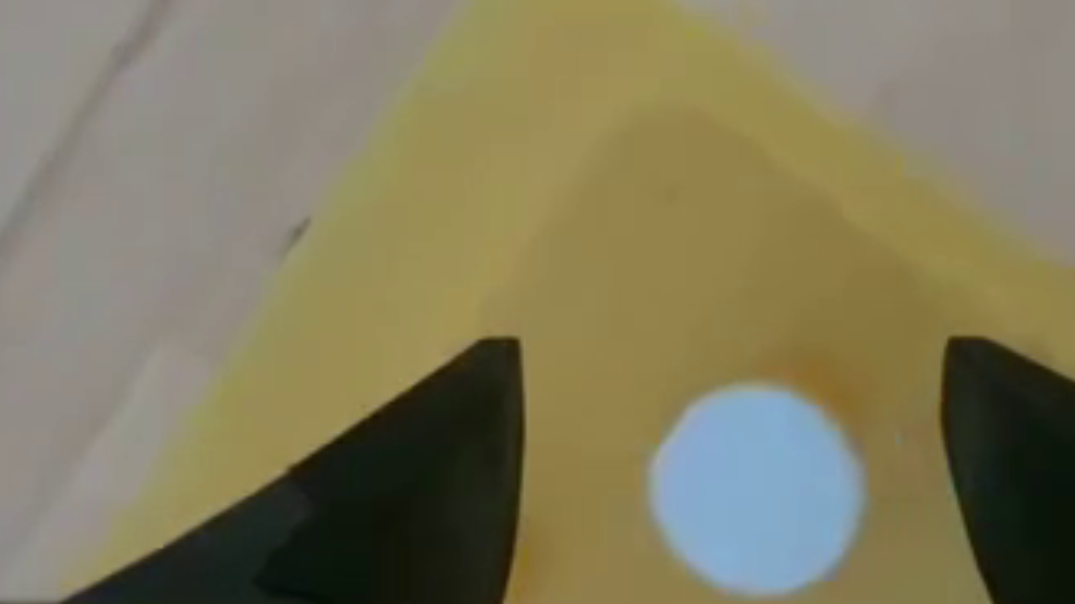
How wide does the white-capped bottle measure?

The white-capped bottle: about 0.027 metres.

